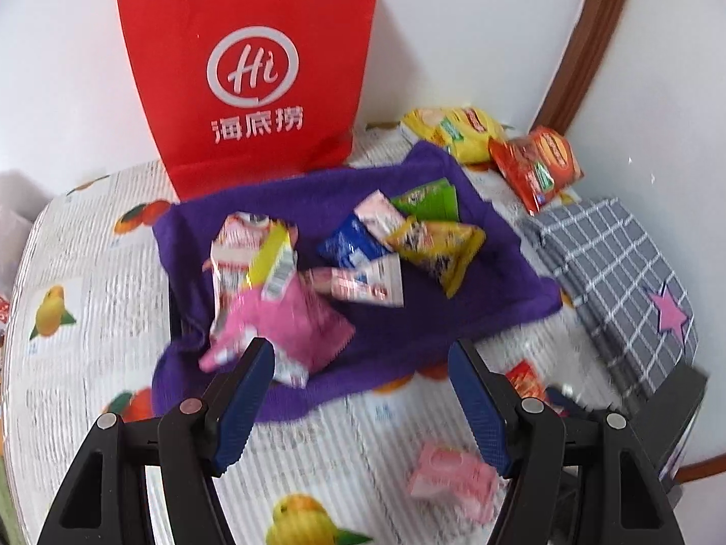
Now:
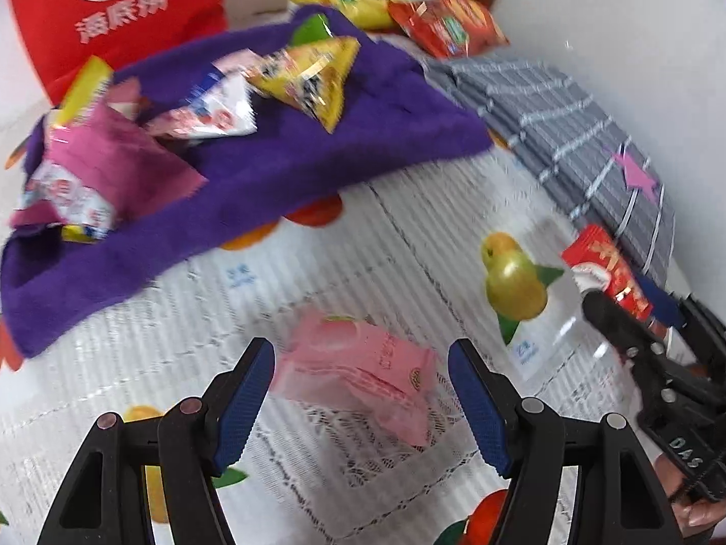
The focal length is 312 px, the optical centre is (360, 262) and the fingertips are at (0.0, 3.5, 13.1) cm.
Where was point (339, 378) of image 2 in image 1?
[449, 488]
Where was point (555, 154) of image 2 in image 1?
[607, 316]
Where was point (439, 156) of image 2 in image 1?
[523, 321]
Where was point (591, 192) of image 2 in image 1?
[627, 348]
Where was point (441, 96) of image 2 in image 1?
[532, 271]
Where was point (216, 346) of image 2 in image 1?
[363, 458]
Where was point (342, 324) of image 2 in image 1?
[450, 452]
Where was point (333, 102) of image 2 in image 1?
[456, 276]
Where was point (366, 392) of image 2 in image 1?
[463, 495]
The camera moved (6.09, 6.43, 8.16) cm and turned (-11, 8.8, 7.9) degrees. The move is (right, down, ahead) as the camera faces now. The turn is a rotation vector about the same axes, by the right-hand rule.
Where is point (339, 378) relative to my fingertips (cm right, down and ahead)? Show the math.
Match in image 1: (449, 488)
Lens distortion: too large to triangulate
Estimated depth ≈ 12.3 cm
Right of the camera ≈ -0.9 cm
Down from the camera ≈ 4.8 cm
From the fingertips = (right, down, depth) − fingertips = (-0.9, 4.8, 12.3) − (0.0, 3.5, 13.1) = (-0.9, 1.3, -0.8) cm
If I closed now, would that point be between the fingertips? maybe
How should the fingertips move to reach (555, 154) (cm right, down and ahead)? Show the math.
Match in image 1: (607, 316)
Lens distortion: too large to triangulate
Estimated depth ≈ 22.0 cm
Right of the camera ≈ 16.9 cm
Down from the camera ≈ -9.4 cm
From the fingertips = (right, down, depth) − fingertips = (16.9, -9.4, 22.0) − (0.0, 3.5, 13.1) = (16.9, -12.9, 8.9) cm
If I closed now, would that point be between the fingertips? no
